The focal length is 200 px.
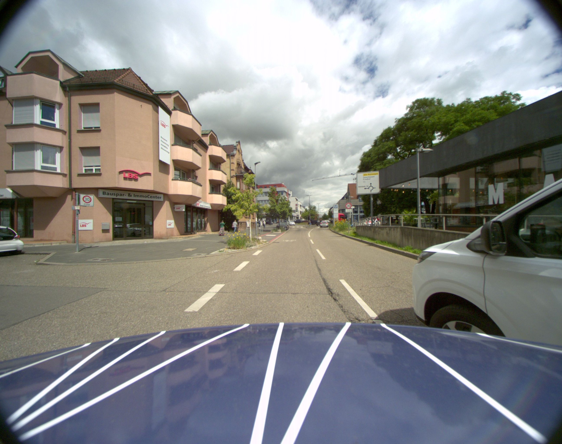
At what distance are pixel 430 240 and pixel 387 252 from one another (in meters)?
1.95

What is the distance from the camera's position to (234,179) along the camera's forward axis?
28.8m

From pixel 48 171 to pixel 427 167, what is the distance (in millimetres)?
24620

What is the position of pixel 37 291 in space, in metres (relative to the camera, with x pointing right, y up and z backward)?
(-6.40, -1.75, -5.17)

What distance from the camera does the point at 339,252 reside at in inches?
398

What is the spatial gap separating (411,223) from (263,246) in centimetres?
1007

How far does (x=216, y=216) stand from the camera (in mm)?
25488

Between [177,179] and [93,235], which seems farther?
[177,179]

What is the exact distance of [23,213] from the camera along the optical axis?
44.8 ft

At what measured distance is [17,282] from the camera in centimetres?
595

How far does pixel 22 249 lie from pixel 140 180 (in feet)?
21.0

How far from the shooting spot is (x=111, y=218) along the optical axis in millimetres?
13253

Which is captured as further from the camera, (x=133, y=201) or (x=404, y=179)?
(x=133, y=201)

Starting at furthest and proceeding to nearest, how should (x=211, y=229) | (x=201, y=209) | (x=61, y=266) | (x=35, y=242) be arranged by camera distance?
(x=211, y=229) → (x=201, y=209) → (x=35, y=242) → (x=61, y=266)

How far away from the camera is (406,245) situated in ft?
29.7

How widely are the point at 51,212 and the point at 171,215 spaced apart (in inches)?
270

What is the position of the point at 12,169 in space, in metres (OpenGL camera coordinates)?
(-17.24, 3.52, -12.65)

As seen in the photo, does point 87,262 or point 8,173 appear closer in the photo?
point 87,262

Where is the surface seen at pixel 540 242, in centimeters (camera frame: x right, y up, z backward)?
(179, -13, -137)

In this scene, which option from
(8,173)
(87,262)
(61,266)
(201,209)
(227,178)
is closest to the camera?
(61,266)

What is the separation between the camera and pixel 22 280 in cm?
615

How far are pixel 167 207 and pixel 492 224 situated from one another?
19611 mm

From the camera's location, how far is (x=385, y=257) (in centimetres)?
840
